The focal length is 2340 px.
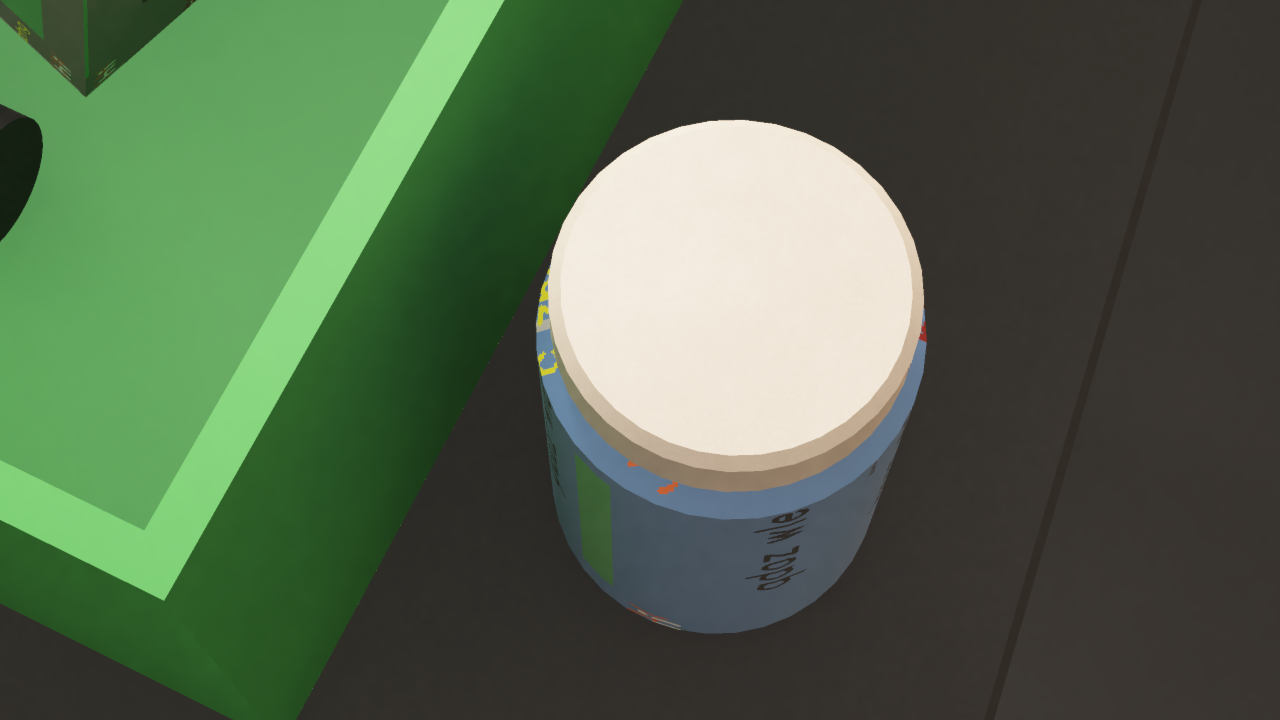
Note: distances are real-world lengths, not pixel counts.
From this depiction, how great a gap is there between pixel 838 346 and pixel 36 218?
0.198m

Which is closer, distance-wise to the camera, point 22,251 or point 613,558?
point 613,558

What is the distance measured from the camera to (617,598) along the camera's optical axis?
0.448 meters

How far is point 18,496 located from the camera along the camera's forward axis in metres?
0.339

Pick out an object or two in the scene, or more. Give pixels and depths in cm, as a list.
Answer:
- jar (726,371): 35.6 cm

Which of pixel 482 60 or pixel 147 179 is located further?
pixel 147 179

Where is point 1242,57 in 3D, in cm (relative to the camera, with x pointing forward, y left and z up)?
(127.3, -32.8, 16.5)

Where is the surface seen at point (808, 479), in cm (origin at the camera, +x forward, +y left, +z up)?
(36.8, -2.7, -1.9)

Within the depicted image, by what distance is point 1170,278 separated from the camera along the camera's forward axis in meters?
1.231

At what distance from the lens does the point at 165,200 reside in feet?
1.577

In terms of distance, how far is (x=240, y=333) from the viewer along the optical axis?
471 millimetres

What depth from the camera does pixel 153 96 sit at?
1.602 ft

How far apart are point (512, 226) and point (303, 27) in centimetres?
8.5

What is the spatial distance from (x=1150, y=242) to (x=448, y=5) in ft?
3.027

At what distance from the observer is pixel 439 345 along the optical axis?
0.426 meters

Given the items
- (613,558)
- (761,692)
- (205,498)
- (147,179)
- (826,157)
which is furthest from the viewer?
(147,179)

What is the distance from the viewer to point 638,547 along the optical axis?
401mm
